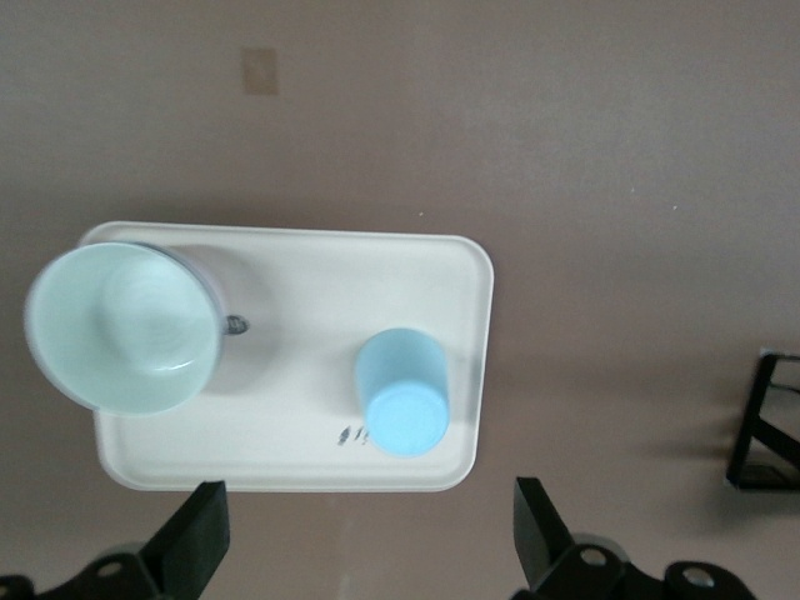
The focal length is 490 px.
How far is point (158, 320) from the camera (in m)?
0.350
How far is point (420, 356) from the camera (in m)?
0.349
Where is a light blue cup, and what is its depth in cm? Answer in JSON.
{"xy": [403, 391], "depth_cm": 30.7}
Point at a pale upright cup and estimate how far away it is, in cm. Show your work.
Position in the image: (121, 328)
Edges: (123, 243), (123, 414)
Apparent size = 414 - 243 = 171 px
Physical size ~ 11.7 cm
Distance = focal length * physical size / apparent size = 490 * 11.7 / 171 = 33.5 cm
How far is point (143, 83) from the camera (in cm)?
32.3
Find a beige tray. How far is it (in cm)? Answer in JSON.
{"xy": [313, 269], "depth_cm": 36.5}
